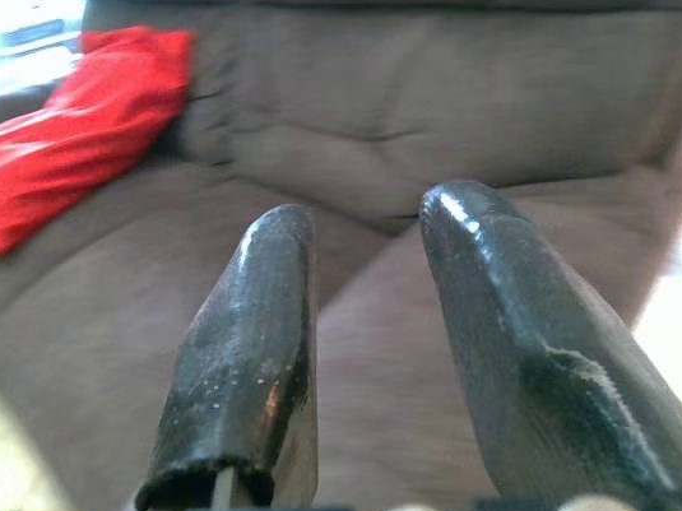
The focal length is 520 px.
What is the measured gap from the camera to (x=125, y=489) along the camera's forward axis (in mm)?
496

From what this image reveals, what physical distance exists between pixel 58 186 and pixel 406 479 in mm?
790

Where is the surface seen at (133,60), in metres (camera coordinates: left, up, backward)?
(0.412, 0.389, -0.986)

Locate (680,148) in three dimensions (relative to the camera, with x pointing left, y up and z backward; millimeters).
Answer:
(-429, 136, -654)

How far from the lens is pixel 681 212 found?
70.2 cm

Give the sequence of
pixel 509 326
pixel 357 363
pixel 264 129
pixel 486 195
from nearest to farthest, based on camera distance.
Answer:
pixel 509 326 < pixel 486 195 < pixel 357 363 < pixel 264 129

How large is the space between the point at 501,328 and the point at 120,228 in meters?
0.867

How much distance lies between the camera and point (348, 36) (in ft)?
2.501

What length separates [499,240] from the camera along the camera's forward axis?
0.069 metres

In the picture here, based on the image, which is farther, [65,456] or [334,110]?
[334,110]

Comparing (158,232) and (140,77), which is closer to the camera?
(158,232)

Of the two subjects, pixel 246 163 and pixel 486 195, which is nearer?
pixel 486 195

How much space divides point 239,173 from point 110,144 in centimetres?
24.1

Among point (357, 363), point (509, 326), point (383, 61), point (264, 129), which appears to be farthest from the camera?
point (264, 129)

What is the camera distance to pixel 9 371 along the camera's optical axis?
0.724m

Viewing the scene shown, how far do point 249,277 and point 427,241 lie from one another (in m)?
0.044

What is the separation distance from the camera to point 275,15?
0.834 m

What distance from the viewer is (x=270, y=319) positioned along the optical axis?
61 mm

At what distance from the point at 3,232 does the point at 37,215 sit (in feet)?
0.192

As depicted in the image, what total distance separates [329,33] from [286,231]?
2.551 feet

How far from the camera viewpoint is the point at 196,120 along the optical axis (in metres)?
0.992

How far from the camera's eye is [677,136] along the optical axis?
636mm

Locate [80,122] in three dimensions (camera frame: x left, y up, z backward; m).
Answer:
(0.481, 0.246, -0.921)
